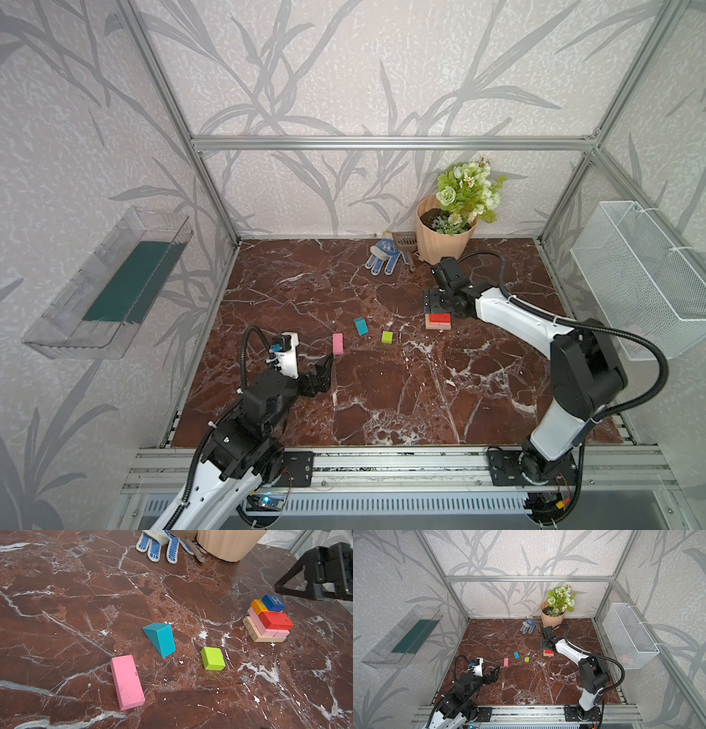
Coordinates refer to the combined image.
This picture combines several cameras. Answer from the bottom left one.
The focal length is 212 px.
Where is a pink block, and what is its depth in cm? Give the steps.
Position in the image: (127, 681)
Edges: (114, 684), (139, 678)
Apparent size = √((139 - 114)² + (684 - 678)²) = 26 px
Real size ≈ 3.2 cm
Depth = focal length × real size / apparent size = 212 × 3.2 / 26 = 26.1 cm
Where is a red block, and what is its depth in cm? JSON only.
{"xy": [276, 621], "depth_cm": 39.6}
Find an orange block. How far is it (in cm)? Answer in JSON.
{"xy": [257, 606], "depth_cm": 41.5}
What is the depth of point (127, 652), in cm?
30.8
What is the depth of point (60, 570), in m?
0.37
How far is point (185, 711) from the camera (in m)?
0.28
